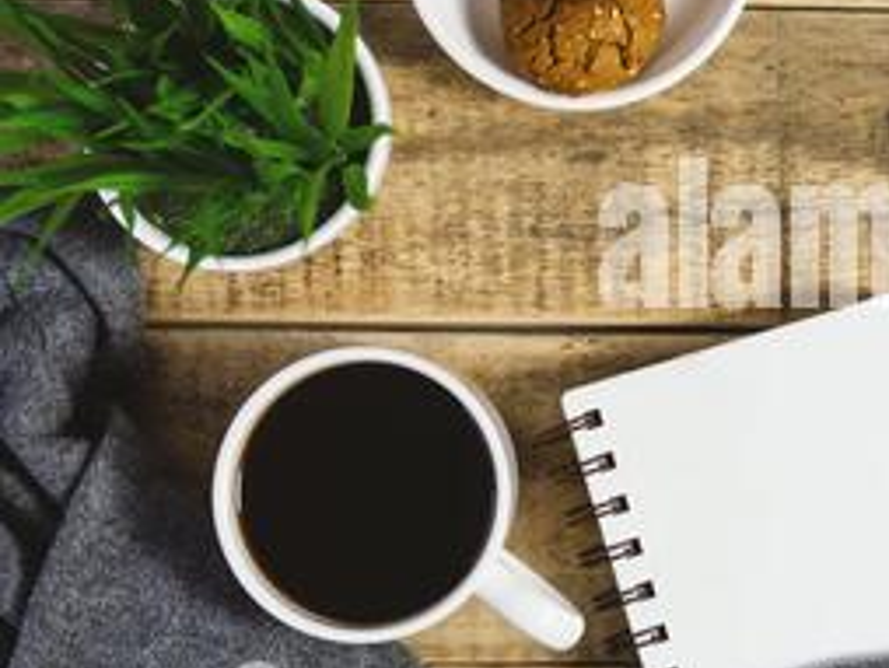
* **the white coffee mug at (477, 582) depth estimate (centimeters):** 83.7
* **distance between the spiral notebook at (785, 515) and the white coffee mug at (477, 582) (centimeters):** 10.8
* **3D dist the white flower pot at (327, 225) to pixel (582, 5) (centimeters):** 9.7
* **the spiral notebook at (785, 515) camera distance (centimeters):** 89.9
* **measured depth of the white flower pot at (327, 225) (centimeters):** 85.0
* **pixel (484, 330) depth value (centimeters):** 90.6
